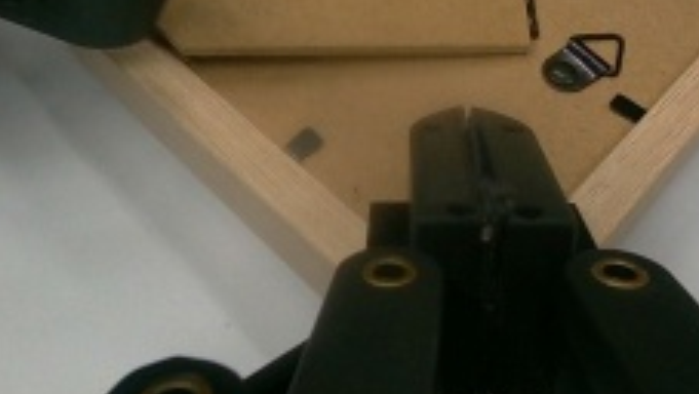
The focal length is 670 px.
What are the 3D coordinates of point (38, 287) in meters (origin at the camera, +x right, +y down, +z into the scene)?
(-0.062, 0.018, 0.140)

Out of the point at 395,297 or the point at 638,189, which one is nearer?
the point at 395,297

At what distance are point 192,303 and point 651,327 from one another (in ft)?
0.31

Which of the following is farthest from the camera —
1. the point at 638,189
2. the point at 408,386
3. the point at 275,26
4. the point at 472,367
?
the point at 275,26

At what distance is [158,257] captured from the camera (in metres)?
0.14

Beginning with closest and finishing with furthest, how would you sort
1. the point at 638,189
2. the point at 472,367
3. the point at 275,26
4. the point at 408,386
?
the point at 408,386 < the point at 472,367 < the point at 638,189 < the point at 275,26

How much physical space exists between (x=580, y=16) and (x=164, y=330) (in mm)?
105

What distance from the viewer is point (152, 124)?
14.7 centimetres

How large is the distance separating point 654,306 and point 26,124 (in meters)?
0.15

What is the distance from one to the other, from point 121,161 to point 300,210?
0.06 meters

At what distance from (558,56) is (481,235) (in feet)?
0.23

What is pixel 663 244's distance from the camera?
0.14 m

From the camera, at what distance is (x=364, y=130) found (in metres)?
0.12

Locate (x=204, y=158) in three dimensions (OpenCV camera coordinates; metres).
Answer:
(-0.026, -0.007, 0.125)

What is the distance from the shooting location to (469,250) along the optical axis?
0.247 feet

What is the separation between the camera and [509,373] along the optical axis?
78 mm

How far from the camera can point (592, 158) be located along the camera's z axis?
4.59 inches

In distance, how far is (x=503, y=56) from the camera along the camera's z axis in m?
0.13

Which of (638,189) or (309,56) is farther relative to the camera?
(309,56)

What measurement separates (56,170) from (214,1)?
54 millimetres

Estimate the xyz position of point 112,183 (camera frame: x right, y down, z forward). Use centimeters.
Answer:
(-5.2, -0.3, 15.2)

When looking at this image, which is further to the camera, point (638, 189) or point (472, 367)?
point (638, 189)

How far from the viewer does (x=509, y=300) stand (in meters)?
0.07
